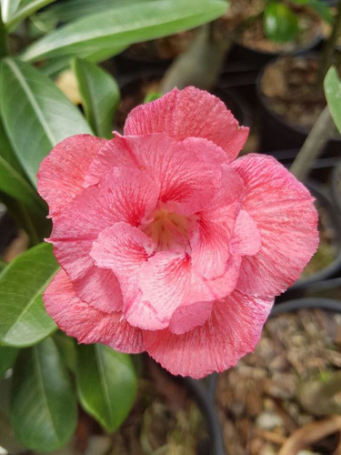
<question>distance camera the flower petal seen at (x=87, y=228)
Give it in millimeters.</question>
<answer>198 mm.</answer>
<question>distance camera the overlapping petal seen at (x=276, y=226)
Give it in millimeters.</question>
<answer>197 mm.</answer>
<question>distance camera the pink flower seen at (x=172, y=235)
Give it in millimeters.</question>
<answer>216 mm.</answer>
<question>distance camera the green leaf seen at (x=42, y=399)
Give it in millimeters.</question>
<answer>298 mm.</answer>
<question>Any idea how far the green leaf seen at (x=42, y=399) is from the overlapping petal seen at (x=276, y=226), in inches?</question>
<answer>Somewhere around 5.8 in.</answer>
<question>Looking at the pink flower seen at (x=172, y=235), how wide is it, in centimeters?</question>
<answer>That'd be about 7.6 cm.</answer>
